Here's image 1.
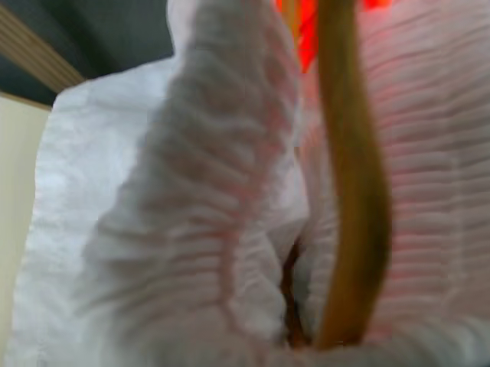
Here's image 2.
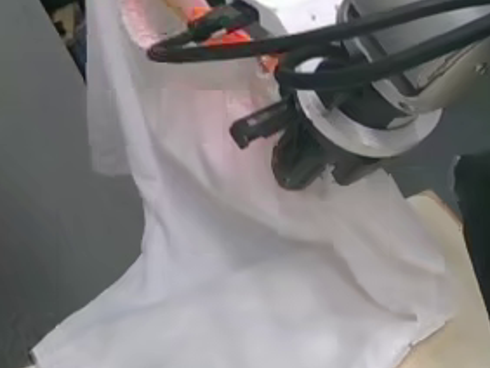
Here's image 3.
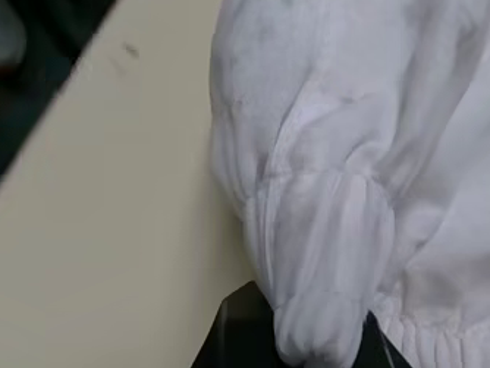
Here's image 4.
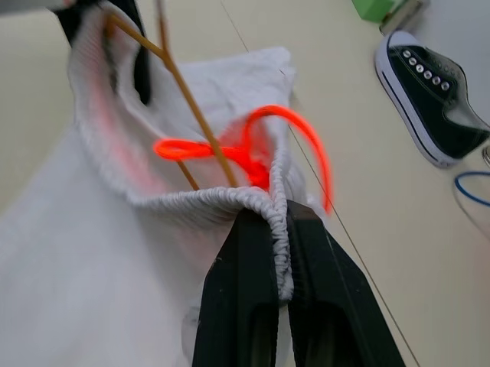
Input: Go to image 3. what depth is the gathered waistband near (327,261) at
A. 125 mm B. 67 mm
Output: B.
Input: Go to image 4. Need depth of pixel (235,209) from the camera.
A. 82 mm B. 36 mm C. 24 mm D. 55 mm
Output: A.
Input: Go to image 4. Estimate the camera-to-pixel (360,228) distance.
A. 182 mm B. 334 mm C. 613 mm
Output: B.
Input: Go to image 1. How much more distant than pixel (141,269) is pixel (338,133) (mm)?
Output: 24 mm
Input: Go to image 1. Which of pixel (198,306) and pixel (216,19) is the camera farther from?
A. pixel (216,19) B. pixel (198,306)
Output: A.
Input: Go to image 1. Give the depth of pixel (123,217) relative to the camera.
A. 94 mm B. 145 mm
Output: A.
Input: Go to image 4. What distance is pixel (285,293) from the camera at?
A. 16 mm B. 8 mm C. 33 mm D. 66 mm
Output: D.
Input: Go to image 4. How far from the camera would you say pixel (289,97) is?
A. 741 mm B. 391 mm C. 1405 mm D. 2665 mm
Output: B.
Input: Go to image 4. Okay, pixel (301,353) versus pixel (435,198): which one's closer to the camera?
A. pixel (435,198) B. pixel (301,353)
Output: B.
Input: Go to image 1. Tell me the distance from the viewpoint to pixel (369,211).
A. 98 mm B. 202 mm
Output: A.
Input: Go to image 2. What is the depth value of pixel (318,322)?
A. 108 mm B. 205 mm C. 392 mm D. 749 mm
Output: C.
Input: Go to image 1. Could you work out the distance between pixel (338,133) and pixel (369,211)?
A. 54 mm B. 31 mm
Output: B.
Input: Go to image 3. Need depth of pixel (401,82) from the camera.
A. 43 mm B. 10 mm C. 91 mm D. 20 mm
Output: C.
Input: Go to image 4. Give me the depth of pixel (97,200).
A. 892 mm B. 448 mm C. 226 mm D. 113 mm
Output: C.
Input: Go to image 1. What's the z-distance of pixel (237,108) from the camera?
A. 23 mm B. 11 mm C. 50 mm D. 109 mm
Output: D.
